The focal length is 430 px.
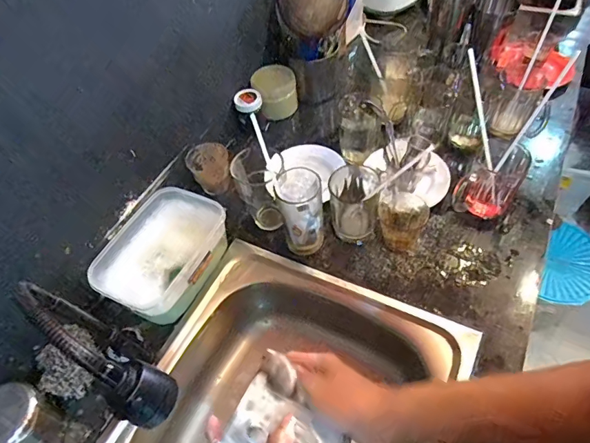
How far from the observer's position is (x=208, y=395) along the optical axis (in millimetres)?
680

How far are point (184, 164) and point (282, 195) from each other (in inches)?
9.61

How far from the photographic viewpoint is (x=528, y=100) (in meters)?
0.746

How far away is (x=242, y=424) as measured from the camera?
39.6 cm

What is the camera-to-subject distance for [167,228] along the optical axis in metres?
0.674

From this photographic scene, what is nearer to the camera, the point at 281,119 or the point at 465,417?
the point at 465,417

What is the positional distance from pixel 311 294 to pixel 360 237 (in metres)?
0.119

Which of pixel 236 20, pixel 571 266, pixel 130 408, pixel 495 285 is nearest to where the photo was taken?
pixel 130 408

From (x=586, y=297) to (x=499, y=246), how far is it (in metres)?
0.804

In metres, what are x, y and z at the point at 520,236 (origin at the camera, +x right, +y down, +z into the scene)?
(0.361, 0.024, 0.685)

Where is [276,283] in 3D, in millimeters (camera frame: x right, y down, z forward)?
(-29, 98, 675)

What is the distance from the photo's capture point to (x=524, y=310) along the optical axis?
61.1cm

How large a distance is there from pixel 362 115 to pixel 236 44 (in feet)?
0.950

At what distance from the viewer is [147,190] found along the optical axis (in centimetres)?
70.3

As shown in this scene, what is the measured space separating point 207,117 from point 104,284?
368 mm

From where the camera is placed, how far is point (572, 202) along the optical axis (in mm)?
1427

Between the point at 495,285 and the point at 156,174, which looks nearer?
the point at 495,285

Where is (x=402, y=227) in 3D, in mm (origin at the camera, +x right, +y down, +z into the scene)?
(176, 10, 704)

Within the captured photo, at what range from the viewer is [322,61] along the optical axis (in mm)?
857

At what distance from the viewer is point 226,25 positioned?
0.793 meters

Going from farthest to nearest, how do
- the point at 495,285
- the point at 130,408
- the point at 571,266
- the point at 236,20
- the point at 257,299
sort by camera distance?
the point at 571,266 → the point at 236,20 → the point at 257,299 → the point at 495,285 → the point at 130,408

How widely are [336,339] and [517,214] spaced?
35.8 centimetres

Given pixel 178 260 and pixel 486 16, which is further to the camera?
pixel 486 16
